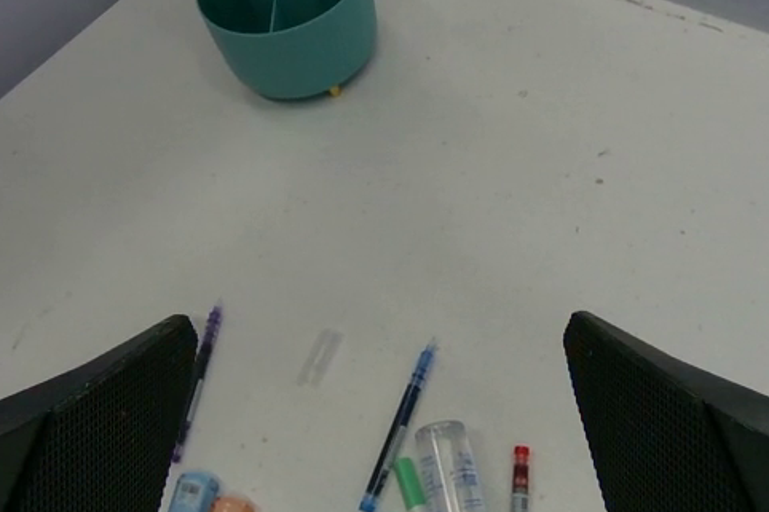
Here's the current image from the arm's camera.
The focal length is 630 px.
Prompt: Estimate the distance from the camera to the blue pen seen at (x=396, y=436). Say it as you would aloud.
Response: Sixteen inches

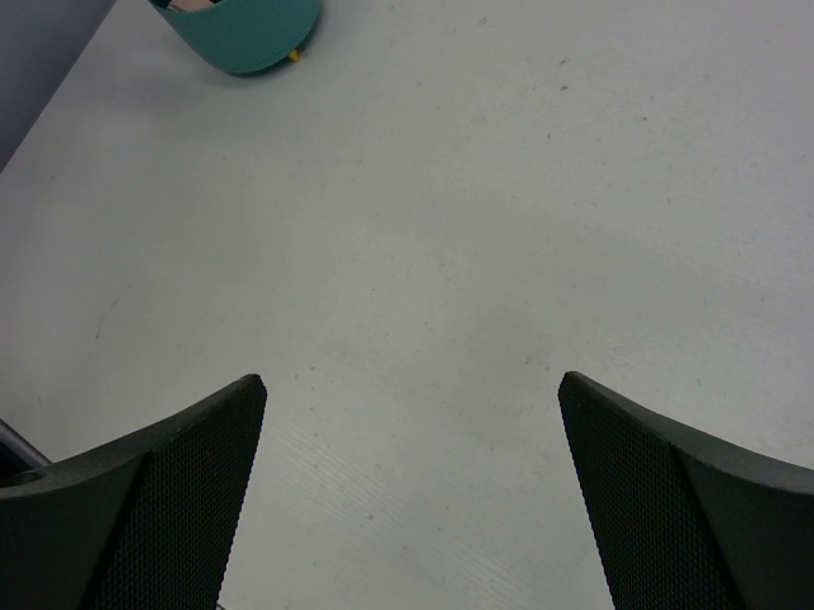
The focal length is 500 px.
Prompt: Estimate the distance from the camera to the round teal tub seen at (x=242, y=37). Say it as you would aloud.
Response: Seventeen inches

